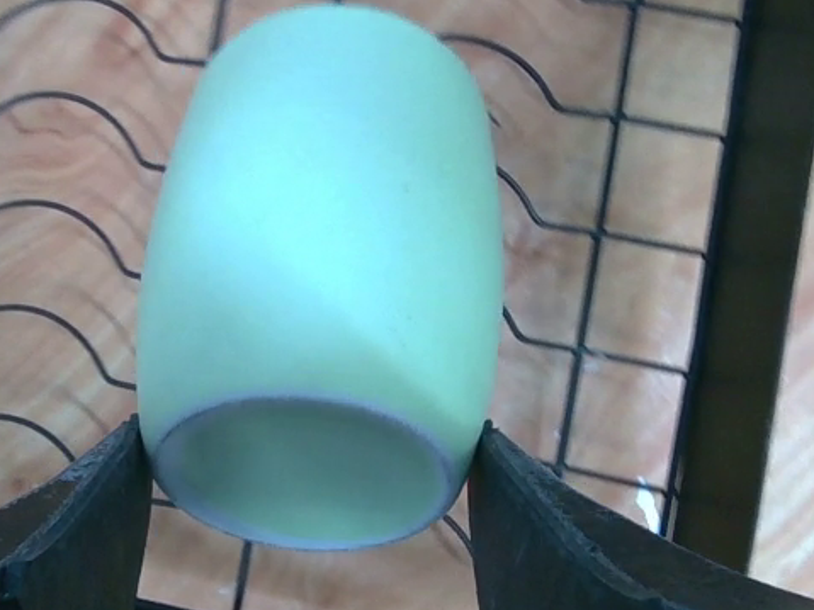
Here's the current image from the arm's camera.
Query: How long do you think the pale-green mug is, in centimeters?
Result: About 10.4 cm
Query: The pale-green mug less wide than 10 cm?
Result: Yes
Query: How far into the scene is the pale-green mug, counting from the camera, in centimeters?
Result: About 11.2 cm
